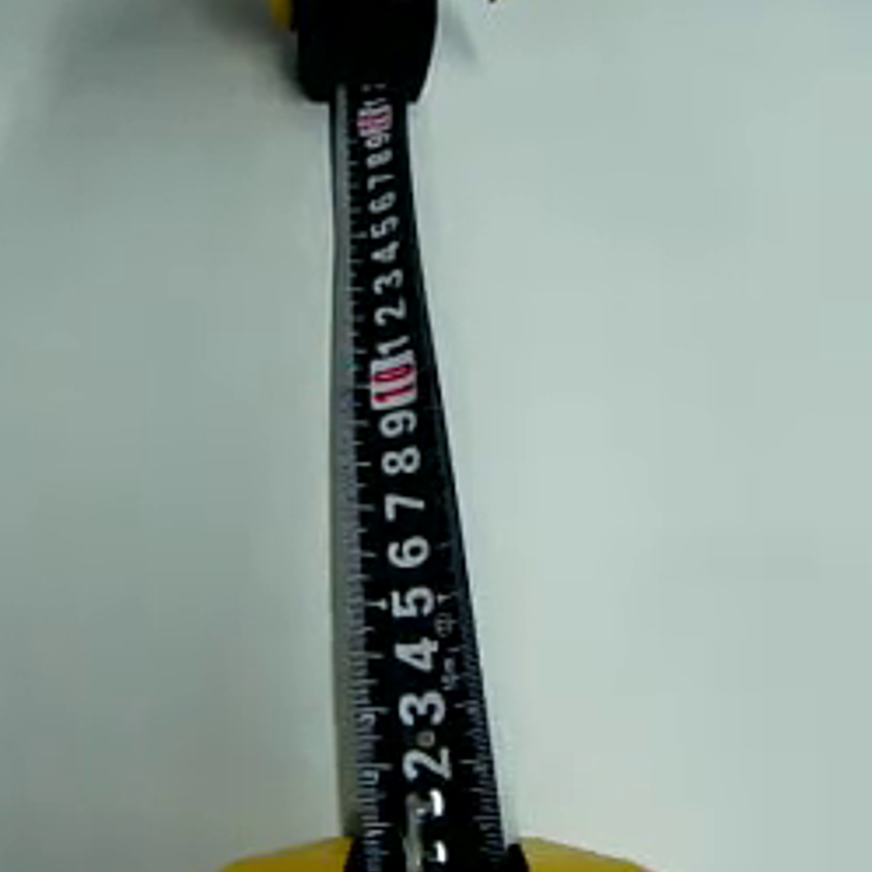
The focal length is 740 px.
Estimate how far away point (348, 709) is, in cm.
13.7
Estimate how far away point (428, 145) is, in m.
0.211
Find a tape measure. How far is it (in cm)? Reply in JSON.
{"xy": [421, 772], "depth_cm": 12.2}
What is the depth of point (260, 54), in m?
0.230
